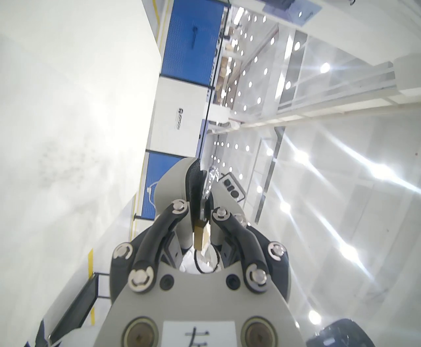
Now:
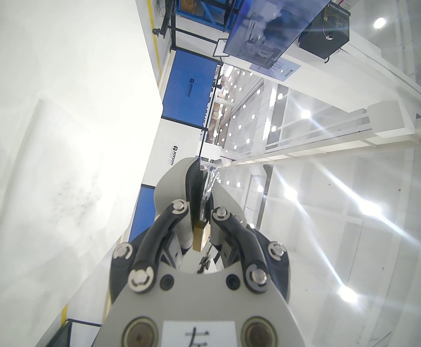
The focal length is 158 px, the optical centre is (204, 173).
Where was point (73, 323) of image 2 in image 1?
[100, 276]
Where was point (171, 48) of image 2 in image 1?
out of view
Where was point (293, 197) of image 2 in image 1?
[304, 160]
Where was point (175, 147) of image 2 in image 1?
[180, 110]
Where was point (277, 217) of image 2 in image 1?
[286, 180]
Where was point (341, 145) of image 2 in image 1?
[361, 103]
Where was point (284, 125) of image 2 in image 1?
[300, 81]
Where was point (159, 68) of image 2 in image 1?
[157, 17]
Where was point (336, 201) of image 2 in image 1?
[348, 164]
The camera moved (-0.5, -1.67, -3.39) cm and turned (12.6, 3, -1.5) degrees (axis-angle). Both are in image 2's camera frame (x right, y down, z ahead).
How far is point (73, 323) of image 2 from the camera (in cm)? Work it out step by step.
In image 1: (100, 276)
Lens distortion: too large to triangulate
Depth by eye ≈ 174.9 cm
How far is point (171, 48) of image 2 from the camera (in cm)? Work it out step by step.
In image 1: out of view, so can't triangulate
Depth by eye ≈ 318.6 cm
